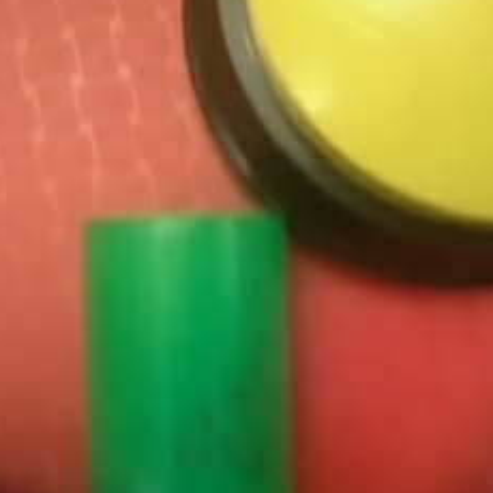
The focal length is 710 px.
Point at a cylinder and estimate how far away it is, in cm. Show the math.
Position in the image: (185, 292)
Endpoints: (89, 456), (291, 451)
Size in the image = sqrt((291 - 89)**2 + (456 - 451)**2) = 202 px
Actual size ~ 2.7 cm
Depth = focal length * actual size / size in the image = 710 * 2.7 / 202 = 9.5 cm
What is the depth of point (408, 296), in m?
0.117
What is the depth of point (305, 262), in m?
0.117
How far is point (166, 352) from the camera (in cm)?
9.1
